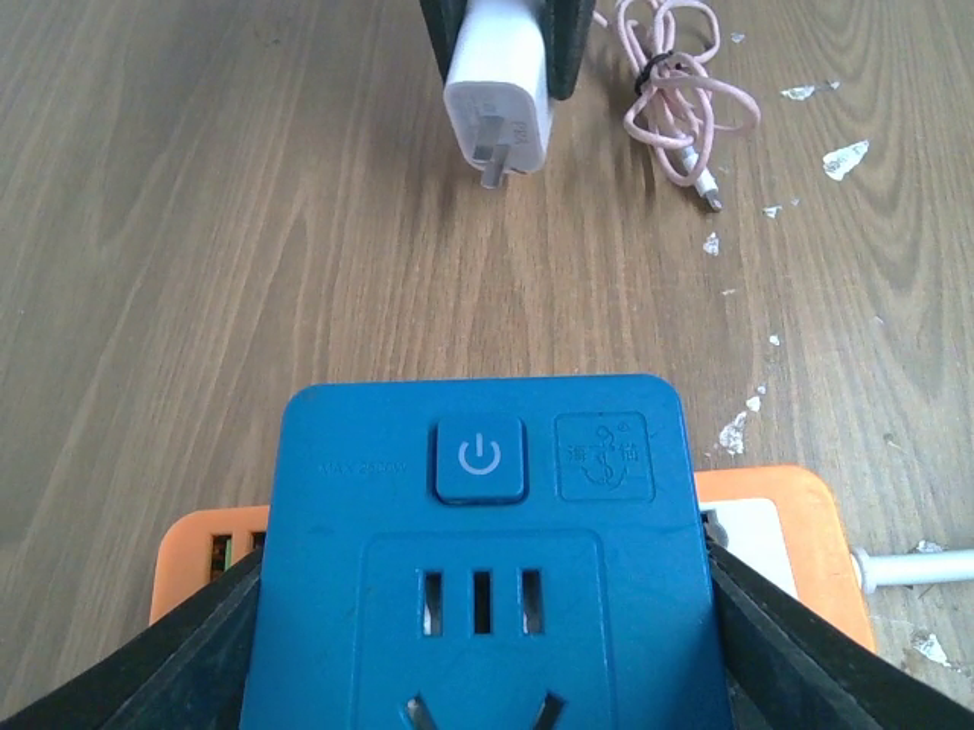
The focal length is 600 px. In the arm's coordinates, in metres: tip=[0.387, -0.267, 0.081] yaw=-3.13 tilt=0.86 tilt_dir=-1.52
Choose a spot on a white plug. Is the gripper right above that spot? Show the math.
White plug: at (495, 92)
Going straight down, the gripper lands at: (489, 585)
Offset right in the image: about 0.003 m
Offset up in the image: about 0.130 m
Image right, in the arm's axes = (cos(yaw), sin(yaw)) = (cos(-3.13), sin(-3.13)) = (-1.000, -0.012)
Image up, in the arm's axes = (-sin(yaw), cos(yaw)) = (0.012, -1.000)
Move = offset right * image right + offset up * image up = 0.003 * (-1.000, -0.012) + 0.130 * (0.012, -1.000) = (-0.001, -0.130) m
New position = tip + move = (0.387, -0.267) + (-0.001, -0.130) = (0.386, -0.397) m
Distance to move = sqrt((-0.001)^2 + (-0.130)^2) = 0.130 m
Lined up (within 0.02 m)? 0.130 >= 0.02, so no
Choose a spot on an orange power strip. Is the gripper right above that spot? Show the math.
Orange power strip: at (207, 540)
Going straight down, the gripper lands at: (489, 585)
Offset right in the image: about -0.069 m
Offset up in the image: about 0.014 m
Image right, in the arm's axes = (cos(yaw), sin(yaw)) = (cos(-3.13), sin(-3.13)) = (-1.000, -0.012)
Image up, in the arm's axes = (-sin(yaw), cos(yaw)) = (0.012, -1.000)
Move = offset right * image right + offset up * image up = -0.069 * (-1.000, -0.012) + 0.014 * (0.012, -1.000) = (0.069, -0.013) m
New position = tip + move = (0.387, -0.267) + (0.069, -0.013) = (0.456, -0.280) m
Distance to move = sqrt(0.069^2 + (-0.013)^2) = 0.070 m
Lined up (within 0.02 m)? 0.070 >= 0.02, so no
